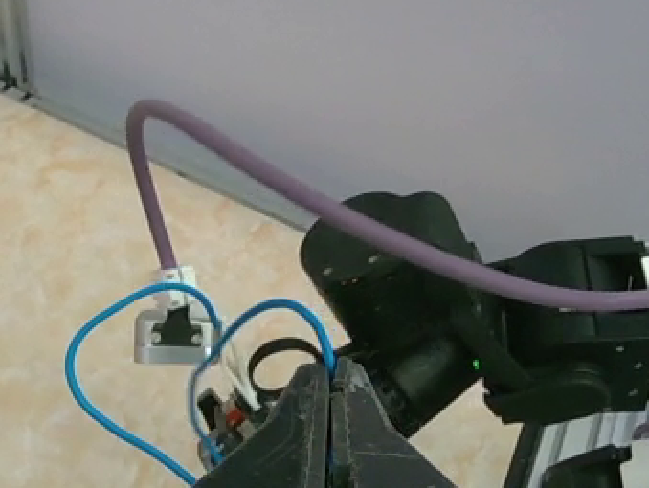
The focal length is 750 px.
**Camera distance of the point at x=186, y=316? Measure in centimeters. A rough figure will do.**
36 cm

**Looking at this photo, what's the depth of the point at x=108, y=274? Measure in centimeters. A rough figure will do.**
72 cm

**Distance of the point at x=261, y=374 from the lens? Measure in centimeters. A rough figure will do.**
67 cm

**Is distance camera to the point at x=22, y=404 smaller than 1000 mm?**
yes

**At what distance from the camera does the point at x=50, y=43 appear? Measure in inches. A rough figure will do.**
35 in

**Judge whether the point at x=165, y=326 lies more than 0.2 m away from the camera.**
yes

